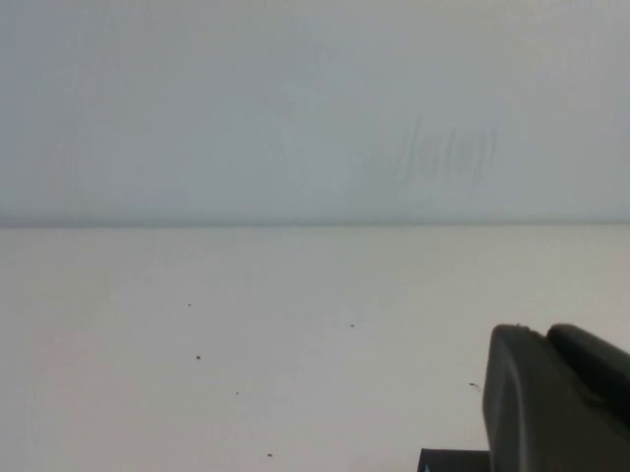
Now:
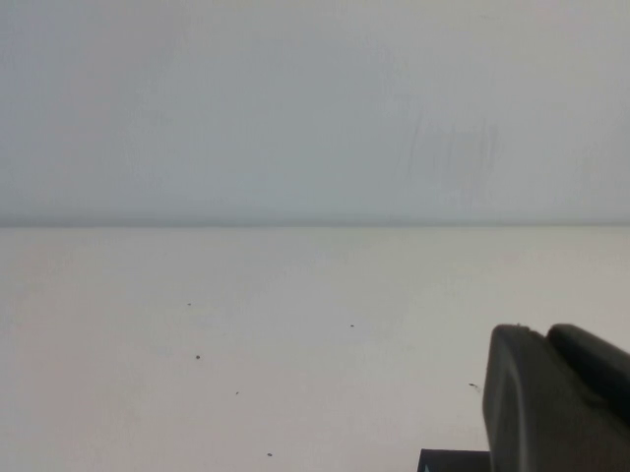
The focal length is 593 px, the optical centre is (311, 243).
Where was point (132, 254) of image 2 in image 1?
[131, 254]
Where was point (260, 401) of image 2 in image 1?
[260, 402]
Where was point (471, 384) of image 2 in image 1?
[471, 384]
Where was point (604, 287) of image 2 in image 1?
[604, 286]
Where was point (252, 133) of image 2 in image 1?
[251, 133]
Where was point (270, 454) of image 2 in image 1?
[270, 455]
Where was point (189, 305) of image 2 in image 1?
[188, 305]
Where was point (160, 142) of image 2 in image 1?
[159, 142]
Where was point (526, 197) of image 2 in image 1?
[525, 196]
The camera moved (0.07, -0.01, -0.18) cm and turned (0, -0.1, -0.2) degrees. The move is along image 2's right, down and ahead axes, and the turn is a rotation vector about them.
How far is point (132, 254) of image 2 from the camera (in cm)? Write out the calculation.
Match in image 1: (131, 254)
Lens distortion: small
Corrected for the turn = (131, 254) rotated by (0, 0.1, 0.2) degrees = (132, 253)
Disparity in y = 253 - 254 = -1 px, too small to triangulate
Depth ≈ 65.0 cm
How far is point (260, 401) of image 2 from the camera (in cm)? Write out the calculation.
Match in image 1: (260, 402)
Lens distortion: small
Corrected for the turn = (260, 402) rotated by (0, 0.1, 0.2) degrees = (260, 402)
Disparity in y = 402 - 401 = 1 px, too small to triangulate
Depth ≈ 40.8 cm
